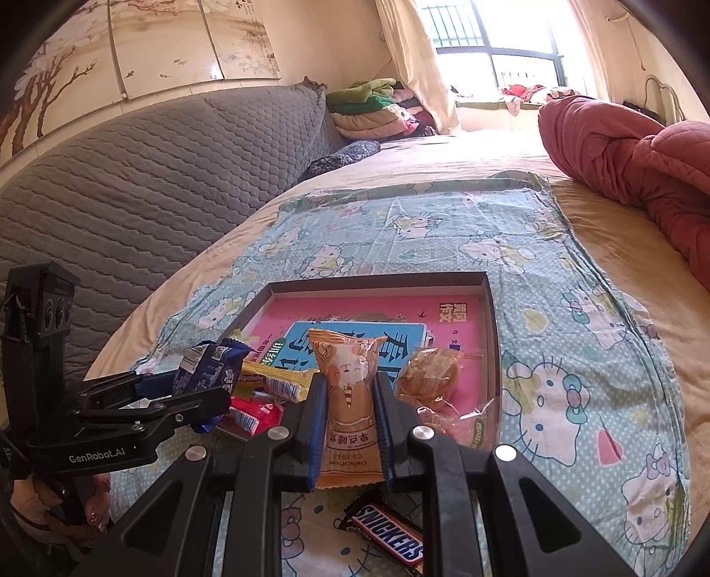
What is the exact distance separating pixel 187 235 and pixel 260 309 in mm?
533

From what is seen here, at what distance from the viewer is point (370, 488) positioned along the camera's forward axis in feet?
0.544

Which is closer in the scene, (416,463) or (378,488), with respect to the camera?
(416,463)

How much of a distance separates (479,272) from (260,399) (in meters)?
0.269

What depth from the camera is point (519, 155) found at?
727mm

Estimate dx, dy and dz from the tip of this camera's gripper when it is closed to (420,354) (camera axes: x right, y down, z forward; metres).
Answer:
(0.056, 0.000, 0.090)

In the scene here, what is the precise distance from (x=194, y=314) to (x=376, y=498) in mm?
432

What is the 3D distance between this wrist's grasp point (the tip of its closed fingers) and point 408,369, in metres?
0.094

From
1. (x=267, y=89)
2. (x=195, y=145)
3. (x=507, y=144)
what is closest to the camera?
(x=195, y=145)

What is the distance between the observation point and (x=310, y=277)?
0.440 metres

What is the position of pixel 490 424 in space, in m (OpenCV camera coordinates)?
(0.087, 0.072, 0.146)

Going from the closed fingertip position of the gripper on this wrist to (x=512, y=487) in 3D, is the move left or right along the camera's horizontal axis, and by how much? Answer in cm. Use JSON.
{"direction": "right", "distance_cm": 4.1}

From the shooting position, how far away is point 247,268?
0.536 meters

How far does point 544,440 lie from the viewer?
0.152 metres

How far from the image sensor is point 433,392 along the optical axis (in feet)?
0.615

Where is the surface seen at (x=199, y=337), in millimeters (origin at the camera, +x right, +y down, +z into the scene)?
(-237, 42, 378)

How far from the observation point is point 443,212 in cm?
49.0

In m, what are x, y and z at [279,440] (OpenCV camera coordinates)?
(-0.022, 0.040, 0.075)

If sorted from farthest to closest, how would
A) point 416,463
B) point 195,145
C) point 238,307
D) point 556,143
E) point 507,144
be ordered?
point 507,144
point 195,145
point 556,143
point 238,307
point 416,463

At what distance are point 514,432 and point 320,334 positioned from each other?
16.6cm

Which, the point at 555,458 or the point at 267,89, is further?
the point at 267,89

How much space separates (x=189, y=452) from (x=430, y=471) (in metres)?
0.072

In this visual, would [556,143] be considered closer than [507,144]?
Yes

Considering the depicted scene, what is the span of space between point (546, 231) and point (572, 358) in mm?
274

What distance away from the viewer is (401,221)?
50.2 centimetres

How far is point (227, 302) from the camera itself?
1.480 feet

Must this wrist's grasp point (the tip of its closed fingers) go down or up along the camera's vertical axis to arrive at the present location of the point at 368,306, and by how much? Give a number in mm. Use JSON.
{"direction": "up", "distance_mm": 41}
